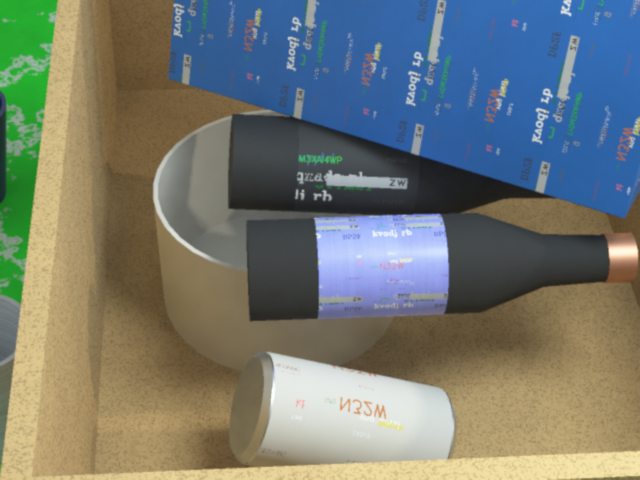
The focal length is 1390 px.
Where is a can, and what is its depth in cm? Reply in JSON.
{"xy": [335, 416], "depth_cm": 79.1}
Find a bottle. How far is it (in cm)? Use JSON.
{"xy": [345, 174], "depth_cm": 85.5}
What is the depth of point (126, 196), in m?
1.055
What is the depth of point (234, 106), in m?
1.142
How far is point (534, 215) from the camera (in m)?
1.050
